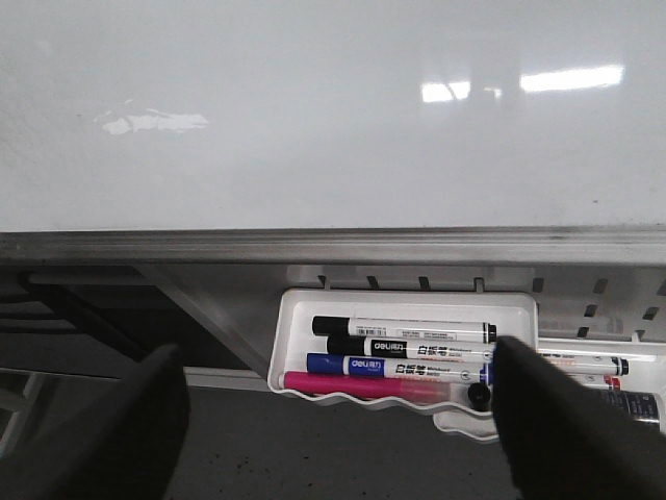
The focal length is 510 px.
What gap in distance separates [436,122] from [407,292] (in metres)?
0.190

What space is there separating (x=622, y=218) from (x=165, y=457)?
0.710ft

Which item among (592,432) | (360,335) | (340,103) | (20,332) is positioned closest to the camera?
(592,432)

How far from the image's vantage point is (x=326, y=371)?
1.309 ft

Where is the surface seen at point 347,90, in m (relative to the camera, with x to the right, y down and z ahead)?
(0.005, -0.072, 0.246)

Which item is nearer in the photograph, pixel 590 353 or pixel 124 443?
pixel 124 443

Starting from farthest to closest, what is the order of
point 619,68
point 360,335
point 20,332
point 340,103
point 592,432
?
point 20,332 → point 360,335 → point 340,103 → point 619,68 → point 592,432

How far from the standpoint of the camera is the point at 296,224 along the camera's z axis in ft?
0.907

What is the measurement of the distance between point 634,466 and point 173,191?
0.871ft

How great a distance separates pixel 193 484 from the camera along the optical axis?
3.674 feet

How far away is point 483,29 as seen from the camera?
8.78 inches

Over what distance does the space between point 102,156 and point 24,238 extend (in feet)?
0.288

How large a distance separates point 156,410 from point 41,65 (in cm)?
26.6

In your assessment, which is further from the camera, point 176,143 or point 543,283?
point 543,283

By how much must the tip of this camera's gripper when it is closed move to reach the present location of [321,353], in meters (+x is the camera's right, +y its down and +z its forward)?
(-0.014, 0.061, 0.298)

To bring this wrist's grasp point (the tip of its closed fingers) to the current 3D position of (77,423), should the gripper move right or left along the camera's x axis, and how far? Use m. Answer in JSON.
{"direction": "left", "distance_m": 0.041}

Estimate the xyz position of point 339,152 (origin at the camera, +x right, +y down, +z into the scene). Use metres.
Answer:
(0.001, -0.044, 0.257)

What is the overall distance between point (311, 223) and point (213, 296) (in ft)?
0.730

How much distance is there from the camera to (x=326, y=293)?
0.423 metres

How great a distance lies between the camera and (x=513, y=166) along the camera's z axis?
0.781 ft

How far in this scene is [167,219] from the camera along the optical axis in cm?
29.7

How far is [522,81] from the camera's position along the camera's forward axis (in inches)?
8.89

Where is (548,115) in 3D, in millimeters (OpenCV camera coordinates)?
(94, -55, 227)

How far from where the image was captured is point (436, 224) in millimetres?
256

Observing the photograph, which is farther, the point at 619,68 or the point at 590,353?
the point at 590,353

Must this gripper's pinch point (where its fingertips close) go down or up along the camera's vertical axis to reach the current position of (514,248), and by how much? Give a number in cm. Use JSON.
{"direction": "up", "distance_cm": 2.7}

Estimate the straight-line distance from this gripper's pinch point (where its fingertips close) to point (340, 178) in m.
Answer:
0.157
